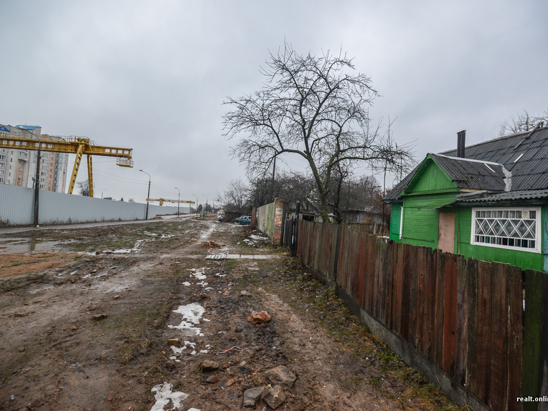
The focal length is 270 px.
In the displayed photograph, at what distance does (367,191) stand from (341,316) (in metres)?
44.6

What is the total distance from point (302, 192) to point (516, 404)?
2305cm

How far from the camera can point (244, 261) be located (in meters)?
9.25

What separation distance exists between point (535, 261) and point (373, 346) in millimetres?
5472

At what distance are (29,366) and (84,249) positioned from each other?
9009 millimetres

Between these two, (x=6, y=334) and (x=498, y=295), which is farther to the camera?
(x=6, y=334)

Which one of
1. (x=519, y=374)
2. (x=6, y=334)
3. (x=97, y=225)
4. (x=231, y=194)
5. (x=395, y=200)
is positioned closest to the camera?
(x=519, y=374)

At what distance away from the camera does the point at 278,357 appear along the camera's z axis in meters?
3.35

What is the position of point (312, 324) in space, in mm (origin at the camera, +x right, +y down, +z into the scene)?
(639, 1984, 4454)

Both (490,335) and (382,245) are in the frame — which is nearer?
(490,335)

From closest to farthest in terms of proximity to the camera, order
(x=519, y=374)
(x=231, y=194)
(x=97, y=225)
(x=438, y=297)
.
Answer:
1. (x=519, y=374)
2. (x=438, y=297)
3. (x=97, y=225)
4. (x=231, y=194)

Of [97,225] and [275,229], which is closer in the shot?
[275,229]

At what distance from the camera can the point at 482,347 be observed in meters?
2.31

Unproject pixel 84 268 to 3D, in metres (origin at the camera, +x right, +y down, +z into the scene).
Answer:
(-5.19, 1.74, 7.29)

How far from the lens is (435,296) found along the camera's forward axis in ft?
9.56

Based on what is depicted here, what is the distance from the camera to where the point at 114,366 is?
289 cm

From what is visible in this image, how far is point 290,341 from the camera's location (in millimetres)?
3796

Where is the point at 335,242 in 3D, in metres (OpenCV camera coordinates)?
(1.37, 0.83, 6.02)

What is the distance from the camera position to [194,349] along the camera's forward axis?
3438 millimetres

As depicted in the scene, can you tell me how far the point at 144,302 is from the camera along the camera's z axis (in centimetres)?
490

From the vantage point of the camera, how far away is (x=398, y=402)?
8.59 feet

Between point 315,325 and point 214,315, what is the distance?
5.70 feet

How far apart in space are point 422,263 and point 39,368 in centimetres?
432
